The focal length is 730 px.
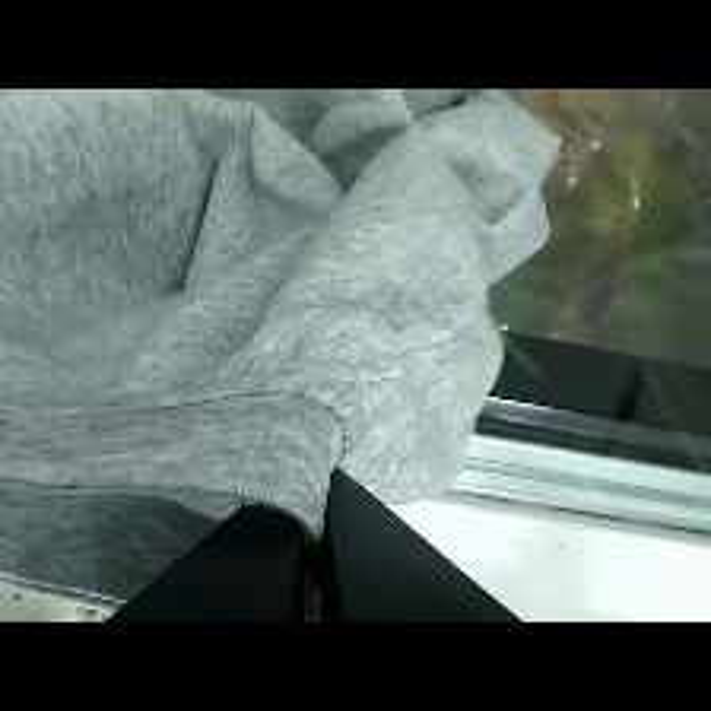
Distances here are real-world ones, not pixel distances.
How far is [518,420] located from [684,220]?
0.140 metres

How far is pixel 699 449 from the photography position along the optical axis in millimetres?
439

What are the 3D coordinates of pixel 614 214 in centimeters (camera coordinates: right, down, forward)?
(16.1, -9.5, 38.3)

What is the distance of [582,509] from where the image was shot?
454 millimetres

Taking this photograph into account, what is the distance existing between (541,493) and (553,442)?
0.112 feet

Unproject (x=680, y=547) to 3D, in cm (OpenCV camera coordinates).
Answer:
(23.5, 9.6, 46.1)

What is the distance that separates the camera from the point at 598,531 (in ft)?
1.501

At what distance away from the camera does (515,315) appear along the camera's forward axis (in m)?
0.413

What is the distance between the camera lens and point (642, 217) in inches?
15.26

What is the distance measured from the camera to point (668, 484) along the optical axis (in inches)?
17.62

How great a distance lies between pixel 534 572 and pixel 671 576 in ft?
0.287

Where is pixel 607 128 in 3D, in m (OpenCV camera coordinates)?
(0.156, -0.139, 0.380)

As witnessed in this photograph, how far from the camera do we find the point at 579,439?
44.0cm

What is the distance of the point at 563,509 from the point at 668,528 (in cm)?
6.8

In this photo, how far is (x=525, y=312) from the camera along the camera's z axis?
41.2 cm

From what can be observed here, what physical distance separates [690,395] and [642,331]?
0.051 metres

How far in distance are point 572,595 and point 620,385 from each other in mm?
142

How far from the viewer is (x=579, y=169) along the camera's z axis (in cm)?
38.0
